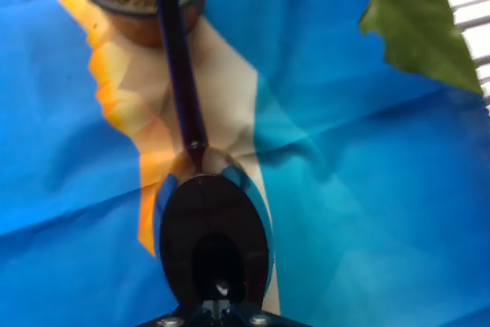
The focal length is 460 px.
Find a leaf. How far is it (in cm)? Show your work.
Pixel: (428, 51)
Edge pixels: (361, 17), (468, 48)
Size in pixels = √((468 − 361)² + (48 − 17)²) = 111 px
Real size ≈ 10.0 cm
Depth = focal length × real size / size in pixels = 460 × 10.0 / 111 = 41.4 cm
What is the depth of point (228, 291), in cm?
32.3
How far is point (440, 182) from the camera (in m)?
0.464
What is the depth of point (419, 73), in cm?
41.6
